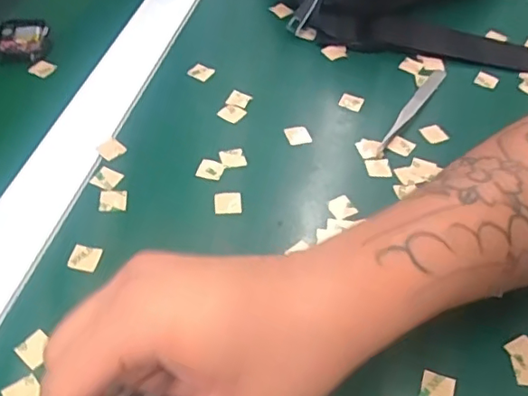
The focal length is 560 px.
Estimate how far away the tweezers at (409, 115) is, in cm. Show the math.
Opposite edges: (444, 70), (376, 152)
Real span across the line of sight ≈ 7.5 cm
Span in pixels = √((444 - 376)² + (152 - 70)²) = 107 px
Distance from the camera = focal length × real span / span in pixels = 560 × 7.5 / 107 = 39.3 cm
